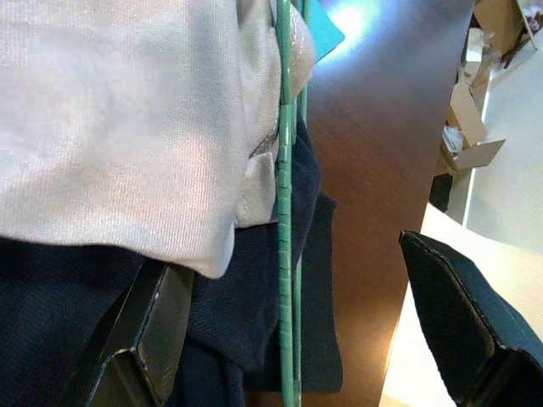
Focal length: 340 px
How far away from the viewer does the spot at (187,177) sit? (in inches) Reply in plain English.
Around 3.2 in.
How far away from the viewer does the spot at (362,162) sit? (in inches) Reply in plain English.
Around 10.0 in.
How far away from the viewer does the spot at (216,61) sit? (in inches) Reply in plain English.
Around 3.8 in.
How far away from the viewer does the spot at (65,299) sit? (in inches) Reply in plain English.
Around 3.4 in.
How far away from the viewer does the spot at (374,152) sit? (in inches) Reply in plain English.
Around 10.4 in.
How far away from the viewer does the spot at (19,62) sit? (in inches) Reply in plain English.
Around 2.9 in.
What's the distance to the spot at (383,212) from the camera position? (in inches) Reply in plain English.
That's 10.2 in.
